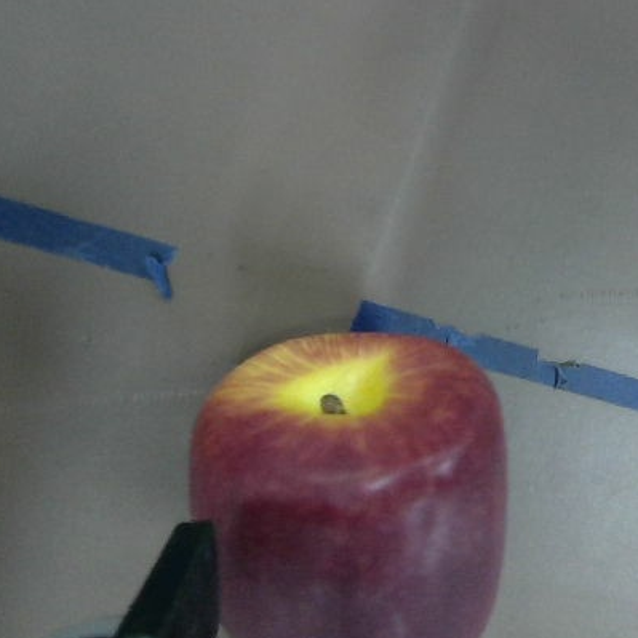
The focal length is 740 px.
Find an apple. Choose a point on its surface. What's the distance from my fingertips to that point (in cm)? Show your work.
Where the fingertips would meet: pixel (437, 534), depth ≈ 16.0 cm
Apple: pixel (349, 458), depth ≈ 15.5 cm
Forward = object depth - fingertip depth = 15.5 - 16.0 = -0.5 cm
Right of the fingertips ≈ -1.9 cm
Down from the fingertips ≈ -1.8 cm
Total distance = √(forward² + right² + down²) = √((-0.5)² + (-1.9)² + (-1.8)²) = 2.7 cm
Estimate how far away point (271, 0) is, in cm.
17.8
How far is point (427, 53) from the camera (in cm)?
19.1
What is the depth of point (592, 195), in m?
0.215
